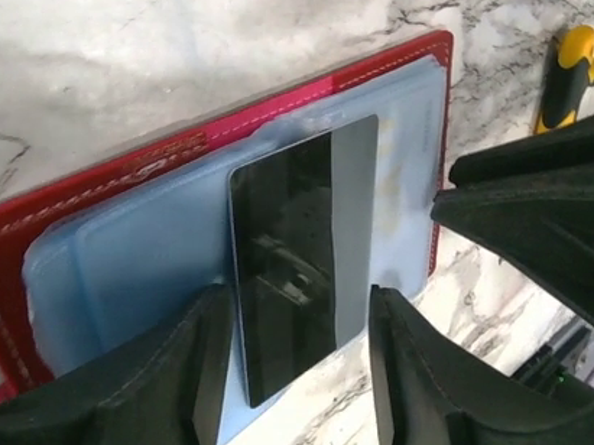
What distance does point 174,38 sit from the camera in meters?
0.12

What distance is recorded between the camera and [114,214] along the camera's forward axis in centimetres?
12.0

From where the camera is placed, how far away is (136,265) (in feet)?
0.42

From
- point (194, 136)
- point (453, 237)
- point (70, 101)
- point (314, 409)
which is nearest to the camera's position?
point (70, 101)

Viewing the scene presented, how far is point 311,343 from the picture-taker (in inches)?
7.38

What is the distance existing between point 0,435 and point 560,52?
0.876 feet

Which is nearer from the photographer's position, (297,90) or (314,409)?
(297,90)

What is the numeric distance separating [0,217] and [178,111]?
43 millimetres

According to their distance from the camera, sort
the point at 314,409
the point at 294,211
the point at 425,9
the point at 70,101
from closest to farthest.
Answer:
the point at 70,101 → the point at 294,211 → the point at 425,9 → the point at 314,409

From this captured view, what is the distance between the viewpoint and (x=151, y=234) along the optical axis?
12.7 centimetres

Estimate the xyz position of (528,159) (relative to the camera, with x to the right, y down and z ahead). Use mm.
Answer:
(77, -21, 185)

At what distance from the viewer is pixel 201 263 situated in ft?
0.46

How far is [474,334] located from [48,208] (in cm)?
28.3

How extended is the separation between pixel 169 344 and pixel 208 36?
6.8 cm

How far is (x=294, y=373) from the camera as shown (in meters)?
0.19

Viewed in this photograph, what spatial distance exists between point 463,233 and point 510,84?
84 millimetres

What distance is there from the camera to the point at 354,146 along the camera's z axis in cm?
16.5

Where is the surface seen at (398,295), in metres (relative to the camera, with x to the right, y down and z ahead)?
(0.024, 0.017, 0.134)

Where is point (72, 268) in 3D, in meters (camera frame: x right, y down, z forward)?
(-0.045, 0.009, 0.117)

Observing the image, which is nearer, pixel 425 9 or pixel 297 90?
pixel 297 90

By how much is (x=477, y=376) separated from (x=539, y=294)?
35.8cm

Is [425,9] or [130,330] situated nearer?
[130,330]

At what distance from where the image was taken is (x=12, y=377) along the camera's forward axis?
12.3cm
